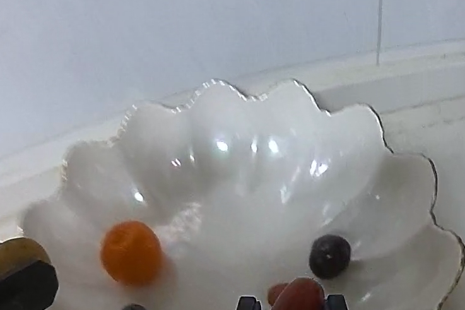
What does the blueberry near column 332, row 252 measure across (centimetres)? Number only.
3
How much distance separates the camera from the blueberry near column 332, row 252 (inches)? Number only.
10
